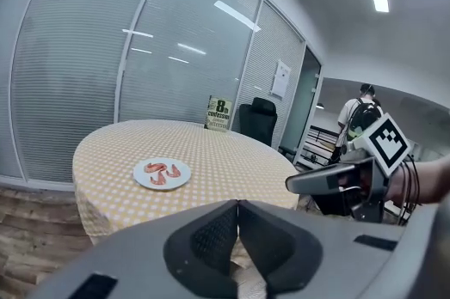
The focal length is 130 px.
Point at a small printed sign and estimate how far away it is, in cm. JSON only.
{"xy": [218, 113], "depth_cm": 94.4}
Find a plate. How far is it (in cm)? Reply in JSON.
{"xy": [144, 175], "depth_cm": 28.3}
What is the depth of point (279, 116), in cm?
191.3
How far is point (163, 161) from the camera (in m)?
0.366
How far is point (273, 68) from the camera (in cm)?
152.8
